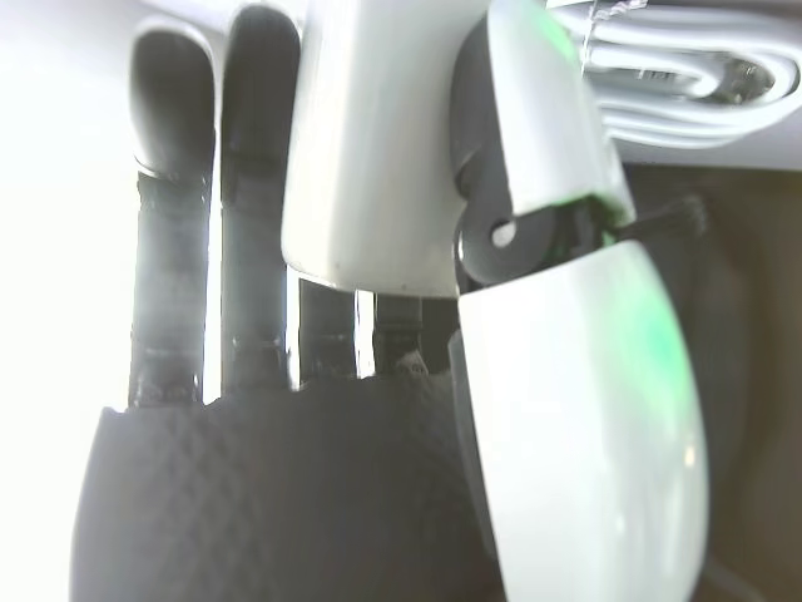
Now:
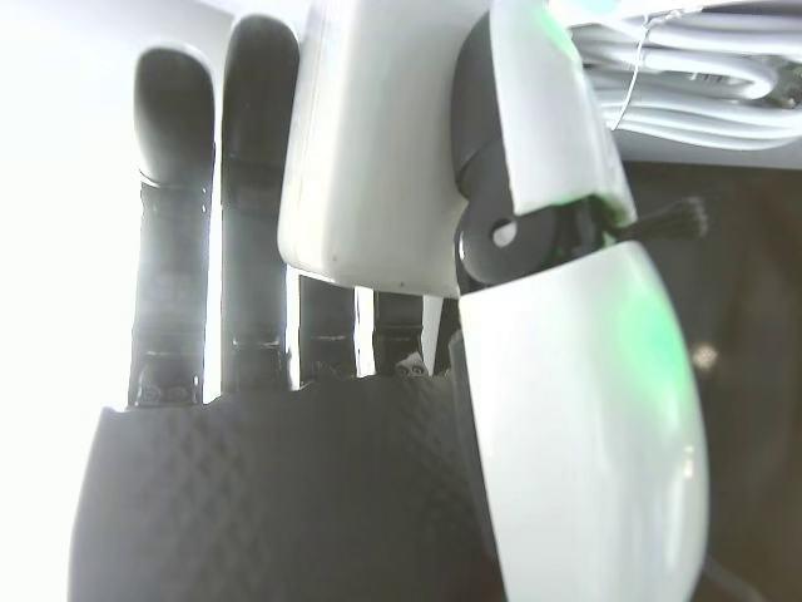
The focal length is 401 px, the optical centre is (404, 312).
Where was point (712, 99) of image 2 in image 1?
[661, 97]
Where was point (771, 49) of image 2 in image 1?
[719, 44]
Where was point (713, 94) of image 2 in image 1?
[662, 92]
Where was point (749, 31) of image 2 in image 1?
[696, 26]
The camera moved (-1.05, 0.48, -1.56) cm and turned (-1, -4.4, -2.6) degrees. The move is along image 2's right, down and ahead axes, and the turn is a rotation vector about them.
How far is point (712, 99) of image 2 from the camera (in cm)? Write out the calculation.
Match in image 1: (661, 97)
Lens distortion: too large to triangulate
Estimated depth ≈ 18.8 cm
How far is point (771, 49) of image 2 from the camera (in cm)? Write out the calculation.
Match in image 1: (719, 44)
Lens distortion: too large to triangulate
Estimated depth ≈ 15.5 cm
